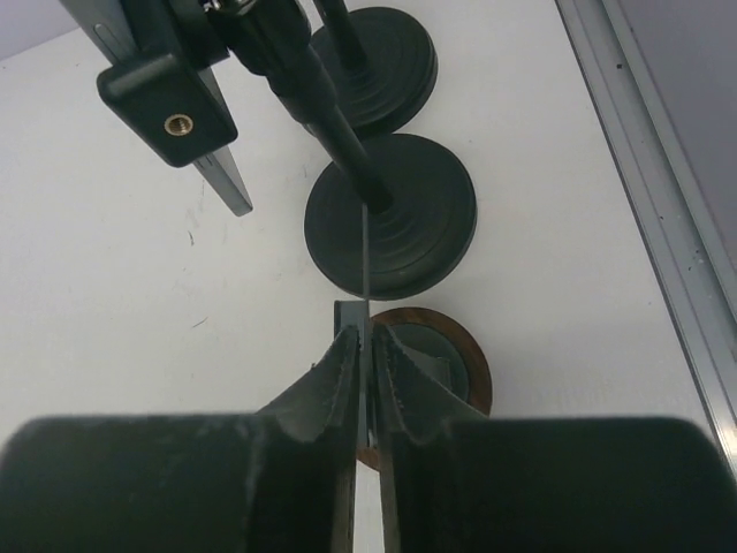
The approach depth from the fingertips to the black base plate at <382, 95> is about 21.7 cm.
The TCP must translate sideways to align with the black base plate at <382, 95>, by 1.0 cm to the right.
